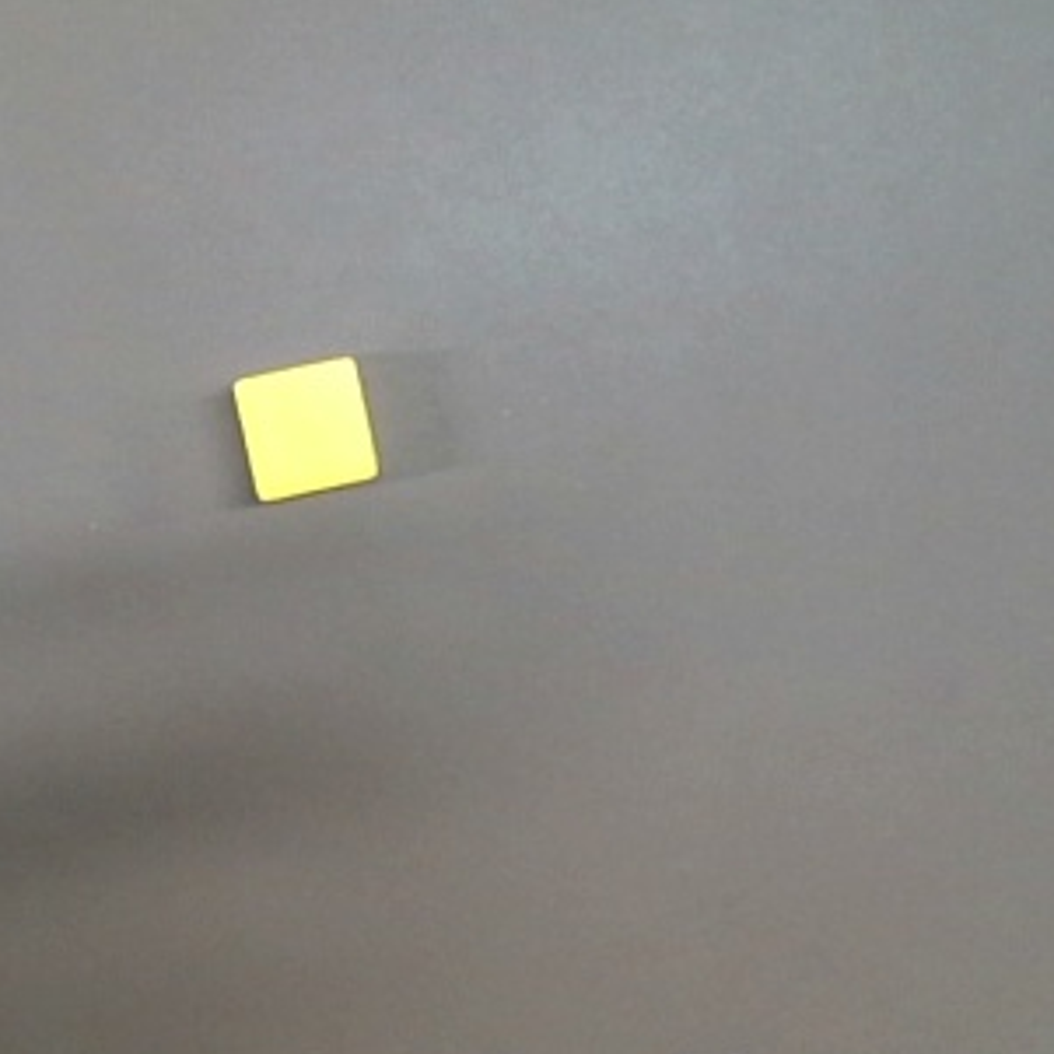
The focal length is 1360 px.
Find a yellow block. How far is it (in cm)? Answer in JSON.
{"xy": [306, 428], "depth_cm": 55.2}
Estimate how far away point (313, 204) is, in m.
0.576
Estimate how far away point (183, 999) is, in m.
0.643
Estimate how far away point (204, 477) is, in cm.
59.9
